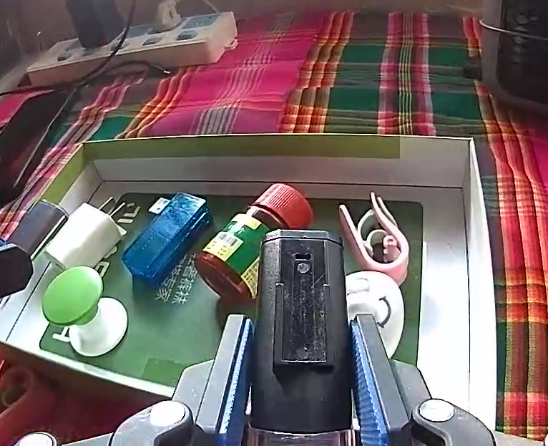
farther object (the point at column 477, row 109 | the point at column 18, row 122) = point at column 18, row 122
direct distance the point at column 547, row 119–the point at column 239, row 184 (inches) = 8.7
the point at column 239, row 184 depth (from camera) (inches) = 10.4
